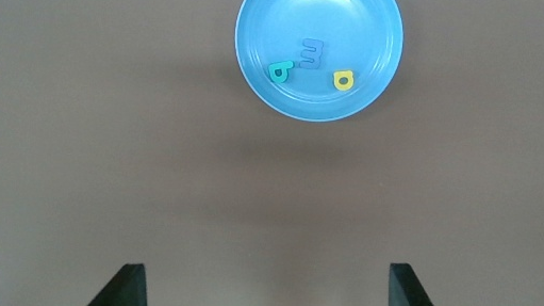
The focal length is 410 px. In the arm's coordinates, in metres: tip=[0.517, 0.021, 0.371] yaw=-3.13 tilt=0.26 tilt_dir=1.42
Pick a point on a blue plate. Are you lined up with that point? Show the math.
Blue plate: pixel (318, 31)
Where the gripper would land: (298, 65)
Offset right in the image ≈ 0.026 m
Offset up in the image ≈ 0.042 m
Image right, in the arm's axes = (cos(yaw), sin(yaw)) = (cos(-3.13), sin(-3.13)) = (-1.000, -0.012)
Image up, in the arm's axes = (-sin(yaw), cos(yaw)) = (0.012, -1.000)
Move = offset right * image right + offset up * image up = 0.026 * (-1.000, -0.012) + 0.042 * (0.012, -1.000) = (-0.025, -0.042) m
Target = tip + move = (0.517, 0.021) + (-0.025, -0.042) = (0.492, -0.021) m
Length of the move = sqrt((-0.025)^2 + (-0.042)^2) = 0.049 m
Lined up (within 0.02 m)? 0.049 >= 0.02, so no
